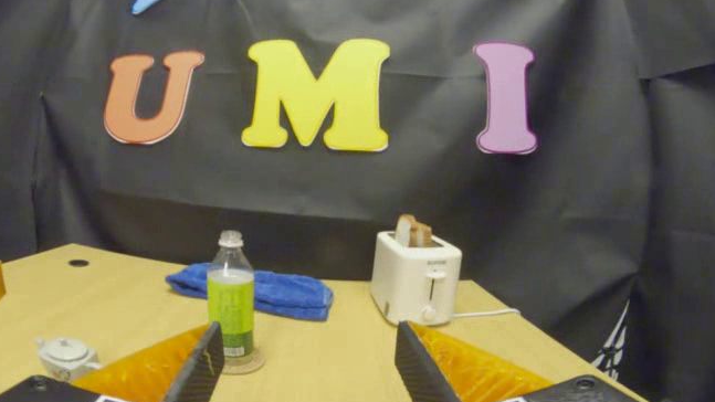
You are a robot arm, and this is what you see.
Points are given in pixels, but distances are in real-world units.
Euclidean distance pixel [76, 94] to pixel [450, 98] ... 45 inches
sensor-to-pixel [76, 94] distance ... 33 inches
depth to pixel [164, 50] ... 33 inches
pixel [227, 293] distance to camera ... 16 inches
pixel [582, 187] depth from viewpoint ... 29 inches
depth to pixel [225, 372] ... 15 inches
